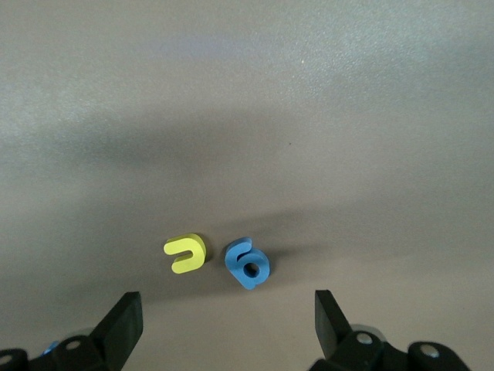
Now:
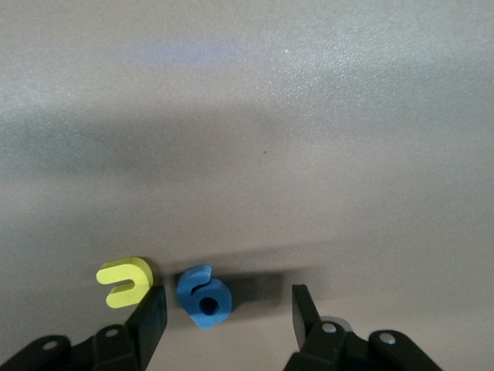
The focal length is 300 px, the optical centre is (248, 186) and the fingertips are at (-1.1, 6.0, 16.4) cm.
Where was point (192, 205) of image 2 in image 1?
[234, 190]
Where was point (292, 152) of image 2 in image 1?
[312, 142]
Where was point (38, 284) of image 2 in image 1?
[119, 256]
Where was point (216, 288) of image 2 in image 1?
[257, 255]
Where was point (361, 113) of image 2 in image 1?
[367, 106]
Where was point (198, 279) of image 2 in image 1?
[242, 248]
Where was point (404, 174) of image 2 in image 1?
[408, 154]
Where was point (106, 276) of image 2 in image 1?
[171, 248]
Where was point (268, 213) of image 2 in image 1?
[295, 193]
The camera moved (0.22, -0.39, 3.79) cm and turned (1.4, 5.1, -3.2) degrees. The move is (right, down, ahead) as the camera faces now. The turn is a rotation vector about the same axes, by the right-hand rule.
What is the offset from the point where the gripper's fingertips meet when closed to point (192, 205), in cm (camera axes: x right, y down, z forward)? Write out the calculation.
Match in image 1: (234, 190)
Lens distortion: small
Corrected for the turn = (234, 190) rotated by (-1.4, -5.1, 3.2) degrees = (207, 196)
Shift in x = 207 - 192 = 15 px
Pixels from centre = 207 - 248 = -41 px
Depth = (focal length * move right - pixels from centre * move ahead) / shift = (300 * 0.22 - (-41) * 3.79) / 15 = (66 - (-155.39)) / 15 = 221.39 / 15 = 14.8 cm
Right of the camera = (x - centre x) * depth / focal length = (192 - 248) * 14.8 / 300 = -2.8 cm
Down from the camera = (y - centre y) * depth / focal length = (205 - 186) * 14.8 / 300 = 0.9 cm
From the fingertips = (right, down, depth) - fingertips = (-2.8, 0.9, 14.8) - (-1.1, 6.0, 16.4) = (-1.7, -5.1, -1.6) cm
Between the fingers? no
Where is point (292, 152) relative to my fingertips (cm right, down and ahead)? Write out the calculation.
Match in image 1: (312, 142)
Lens distortion: small
Corrected for the turn = (312, 142) rotated by (-1.4, -5.1, 3.2) degrees = (286, 153)
Shift in x = 286 - 292 = -6 px, too small to triangulate
Estimated depth ~ 14.7 cm
Right of the camera = (x - centre x) * depth / focal length = (292 - 248) * 14.7 / 300 = 2.2 cm
Down from the camera = (y - centre y) * depth / focal length = (152 - 186) * 14.7 / 300 = -1.7 cm
From the fingertips = (right, down, depth) - fingertips = (2.2, -1.7, 14.7) - (-1.1, 6.0, 16.4) = (3.3, -7.7, -1.7) cm
Between the fingers? no
